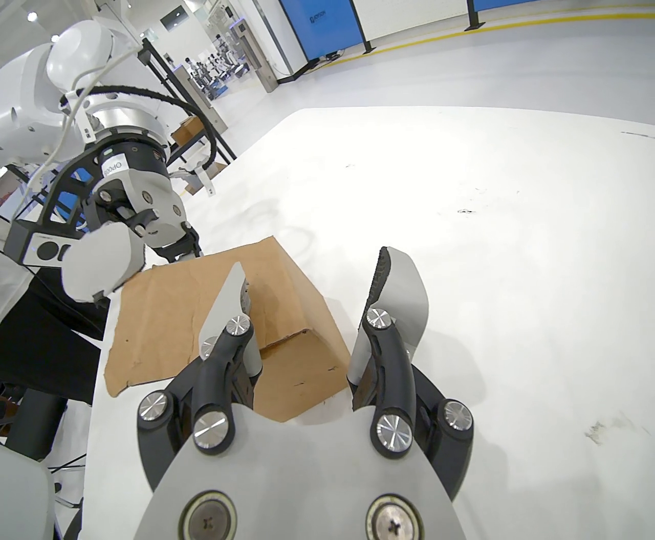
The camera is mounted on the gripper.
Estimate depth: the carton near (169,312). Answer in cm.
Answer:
13.6
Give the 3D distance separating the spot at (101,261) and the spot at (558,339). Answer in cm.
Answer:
26.9
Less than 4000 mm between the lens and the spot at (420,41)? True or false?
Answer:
true
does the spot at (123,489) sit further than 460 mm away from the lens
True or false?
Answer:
false
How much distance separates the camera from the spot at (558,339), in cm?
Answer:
11.9
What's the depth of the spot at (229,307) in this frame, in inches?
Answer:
3.8
